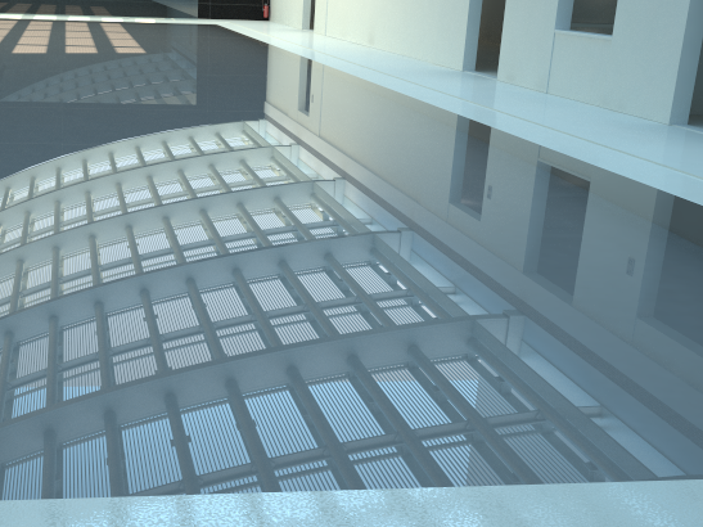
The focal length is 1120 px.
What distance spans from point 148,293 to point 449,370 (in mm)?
1719

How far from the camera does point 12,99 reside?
545 inches

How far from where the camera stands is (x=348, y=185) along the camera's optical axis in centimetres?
909

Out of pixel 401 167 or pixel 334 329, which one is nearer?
pixel 334 329

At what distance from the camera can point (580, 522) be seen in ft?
11.2

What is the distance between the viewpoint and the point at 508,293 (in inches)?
240

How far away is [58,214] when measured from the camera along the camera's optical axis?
7439 millimetres

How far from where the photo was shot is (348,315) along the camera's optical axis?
5.51 m

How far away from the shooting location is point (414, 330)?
5.33 meters

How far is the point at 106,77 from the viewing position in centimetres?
1727

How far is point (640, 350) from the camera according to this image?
525 centimetres

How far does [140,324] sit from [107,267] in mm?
1076

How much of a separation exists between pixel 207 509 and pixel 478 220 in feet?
16.3

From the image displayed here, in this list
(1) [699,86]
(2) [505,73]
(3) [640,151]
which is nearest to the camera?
(3) [640,151]

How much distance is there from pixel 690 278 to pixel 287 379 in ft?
10.1

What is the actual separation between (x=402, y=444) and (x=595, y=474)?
658 millimetres

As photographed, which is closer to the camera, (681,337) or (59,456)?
(59,456)

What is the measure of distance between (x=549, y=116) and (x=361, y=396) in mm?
10443

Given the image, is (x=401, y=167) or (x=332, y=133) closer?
(x=401, y=167)

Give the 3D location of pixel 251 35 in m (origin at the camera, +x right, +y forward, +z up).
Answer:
(-2.74, 31.17, 6.08)

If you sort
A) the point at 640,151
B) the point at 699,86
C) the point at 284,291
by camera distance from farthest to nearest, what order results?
1. the point at 699,86
2. the point at 640,151
3. the point at 284,291

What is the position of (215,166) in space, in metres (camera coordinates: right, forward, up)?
(-1.16, 9.68, 0.82)

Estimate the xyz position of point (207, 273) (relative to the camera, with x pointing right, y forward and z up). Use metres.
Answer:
(-0.79, 6.14, -0.05)
